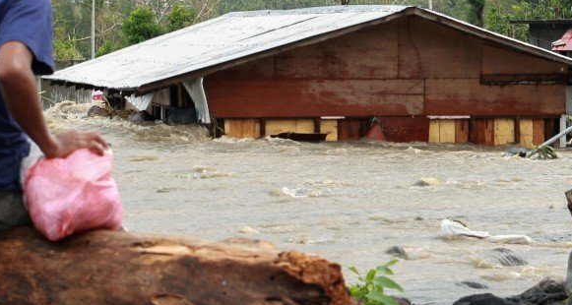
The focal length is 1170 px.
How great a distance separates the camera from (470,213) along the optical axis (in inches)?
480

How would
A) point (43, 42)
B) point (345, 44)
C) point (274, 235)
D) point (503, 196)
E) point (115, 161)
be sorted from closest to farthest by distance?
point (43, 42) → point (274, 235) → point (503, 196) → point (115, 161) → point (345, 44)

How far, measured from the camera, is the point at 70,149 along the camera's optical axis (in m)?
4.29

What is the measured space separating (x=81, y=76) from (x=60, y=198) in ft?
77.4

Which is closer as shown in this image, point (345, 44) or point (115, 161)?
point (115, 161)

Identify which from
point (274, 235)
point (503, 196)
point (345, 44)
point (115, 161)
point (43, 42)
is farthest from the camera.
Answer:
point (345, 44)

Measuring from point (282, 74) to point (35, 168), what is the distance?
1594 cm

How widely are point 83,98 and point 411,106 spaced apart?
19551 mm

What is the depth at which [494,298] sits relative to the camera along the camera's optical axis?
21.4 ft

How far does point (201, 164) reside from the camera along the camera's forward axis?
54.7 ft

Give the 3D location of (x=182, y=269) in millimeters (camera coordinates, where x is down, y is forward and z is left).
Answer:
(437, 4382, 387)

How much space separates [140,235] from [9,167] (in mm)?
565

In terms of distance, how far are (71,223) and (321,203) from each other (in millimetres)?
8594

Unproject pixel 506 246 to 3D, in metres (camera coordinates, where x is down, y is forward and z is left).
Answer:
(0.79, 9.92, -1.86)

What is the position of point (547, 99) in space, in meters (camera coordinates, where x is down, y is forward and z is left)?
(-0.95, 21.12, -4.73)

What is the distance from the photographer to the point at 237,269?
4.34m

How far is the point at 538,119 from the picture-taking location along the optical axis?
2128 cm

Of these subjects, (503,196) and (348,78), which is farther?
(348,78)

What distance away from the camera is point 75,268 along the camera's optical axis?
14.7ft

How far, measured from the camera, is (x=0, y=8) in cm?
411

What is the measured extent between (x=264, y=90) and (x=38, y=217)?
51.8 ft

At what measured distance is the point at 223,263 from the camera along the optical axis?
4.35 meters
